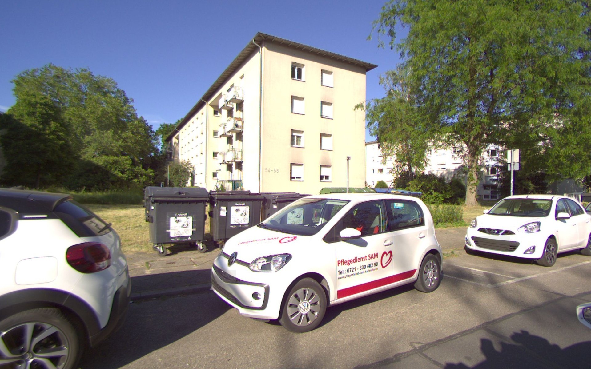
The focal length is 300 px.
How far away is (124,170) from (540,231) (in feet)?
112

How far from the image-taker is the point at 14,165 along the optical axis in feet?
109

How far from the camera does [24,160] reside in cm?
3668

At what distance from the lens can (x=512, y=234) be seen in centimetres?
662

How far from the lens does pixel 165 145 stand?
72.1 meters

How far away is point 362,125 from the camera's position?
29.6 m

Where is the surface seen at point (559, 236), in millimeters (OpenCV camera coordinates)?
(6020, 1101, 6968)

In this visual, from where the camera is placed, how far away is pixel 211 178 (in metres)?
40.5

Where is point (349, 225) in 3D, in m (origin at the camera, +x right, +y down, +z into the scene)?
(0.60, 0.44, 3.54)

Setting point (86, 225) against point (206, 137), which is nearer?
point (86, 225)

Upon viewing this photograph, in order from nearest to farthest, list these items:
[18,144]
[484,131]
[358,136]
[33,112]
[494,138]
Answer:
[494,138] → [484,131] → [358,136] → [18,144] → [33,112]

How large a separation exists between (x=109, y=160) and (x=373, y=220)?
3358 centimetres

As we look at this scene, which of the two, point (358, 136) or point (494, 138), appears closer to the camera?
point (494, 138)

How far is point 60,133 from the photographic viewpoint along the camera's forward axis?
35.7m

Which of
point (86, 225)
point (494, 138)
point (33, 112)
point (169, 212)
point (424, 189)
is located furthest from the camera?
point (33, 112)

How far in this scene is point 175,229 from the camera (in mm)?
6509

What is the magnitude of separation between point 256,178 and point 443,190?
1582cm

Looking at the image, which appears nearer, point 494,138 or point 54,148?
point 494,138

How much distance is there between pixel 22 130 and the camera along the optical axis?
33118 millimetres

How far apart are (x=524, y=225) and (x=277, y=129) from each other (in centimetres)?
2010

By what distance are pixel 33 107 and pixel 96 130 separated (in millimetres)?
18363

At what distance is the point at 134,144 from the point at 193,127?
2150cm

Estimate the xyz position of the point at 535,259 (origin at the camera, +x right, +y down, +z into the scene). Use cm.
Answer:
(524, 155, 667)
